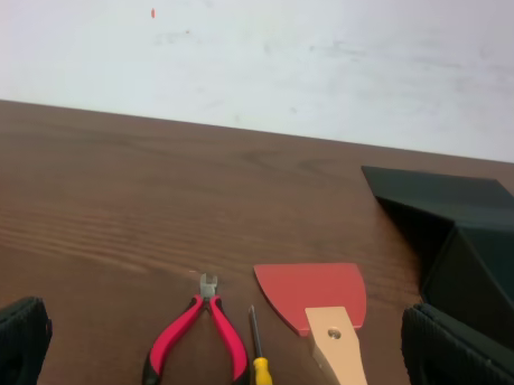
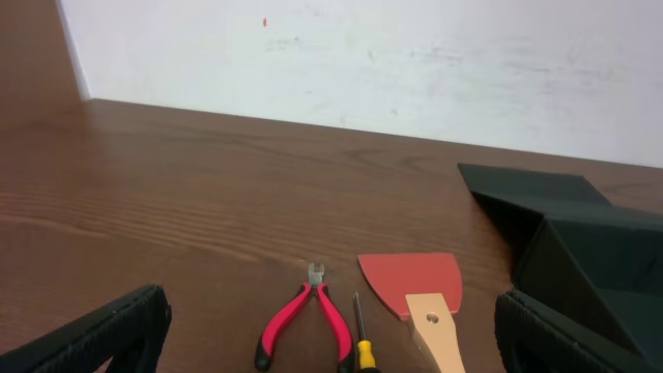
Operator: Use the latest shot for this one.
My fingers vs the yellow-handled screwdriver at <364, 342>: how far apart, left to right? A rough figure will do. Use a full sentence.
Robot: In the left-right direction, the yellow-handled screwdriver at <364, 342> is displaced from the claw by 2 cm to the right.
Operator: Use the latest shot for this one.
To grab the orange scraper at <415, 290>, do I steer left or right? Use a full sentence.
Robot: Relative to my fingers, the orange scraper at <415, 290> is on my right.
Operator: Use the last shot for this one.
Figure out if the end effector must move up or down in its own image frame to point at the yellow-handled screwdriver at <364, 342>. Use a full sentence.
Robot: To aim directly at the yellow-handled screwdriver at <364, 342>, the end effector must shift, in its own camera frame, down.
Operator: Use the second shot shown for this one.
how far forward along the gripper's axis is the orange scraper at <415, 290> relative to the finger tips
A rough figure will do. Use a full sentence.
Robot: Projected onto the approach axis, the distance from the fingertips to the orange scraper at <415, 290> comes to 16 cm.
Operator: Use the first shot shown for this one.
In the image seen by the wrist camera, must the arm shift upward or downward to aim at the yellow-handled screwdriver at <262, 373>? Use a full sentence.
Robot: Aiming the end effector at the yellow-handled screwdriver at <262, 373> requires, in the camera image, a move down.
